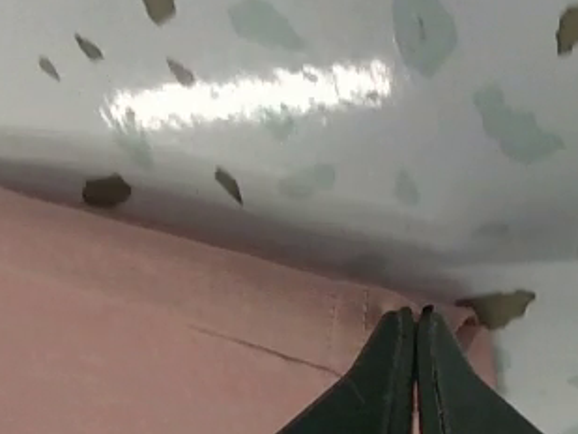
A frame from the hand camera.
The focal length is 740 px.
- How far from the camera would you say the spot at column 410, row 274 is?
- About 6.4 in.
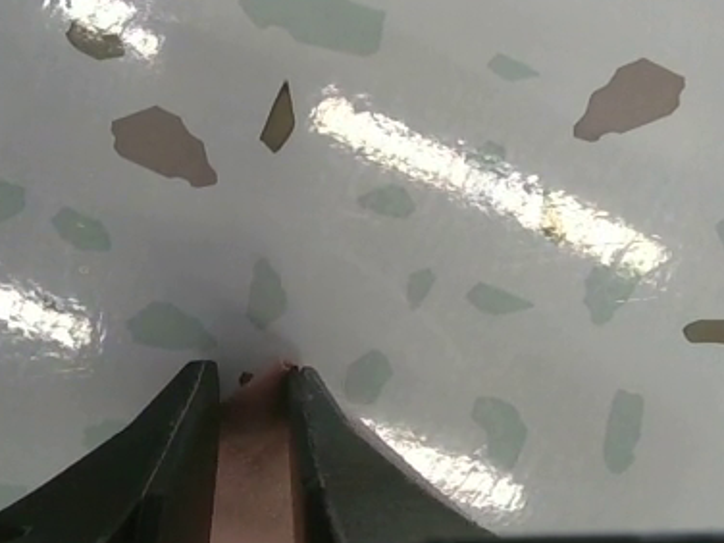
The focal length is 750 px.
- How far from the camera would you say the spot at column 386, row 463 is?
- About 3.8 in.
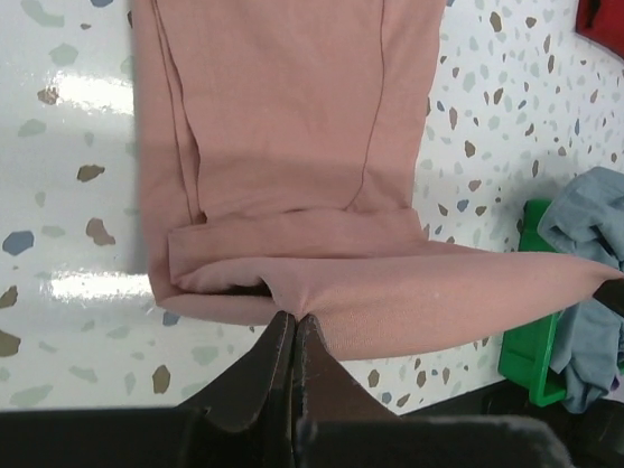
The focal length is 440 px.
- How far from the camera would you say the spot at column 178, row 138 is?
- About 10.9 in.
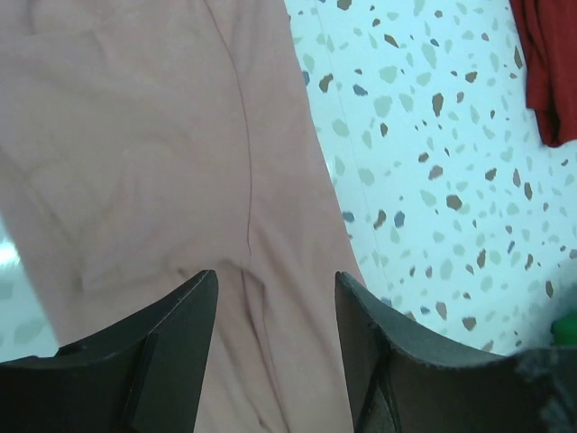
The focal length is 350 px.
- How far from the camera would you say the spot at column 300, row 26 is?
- About 12.1 in.
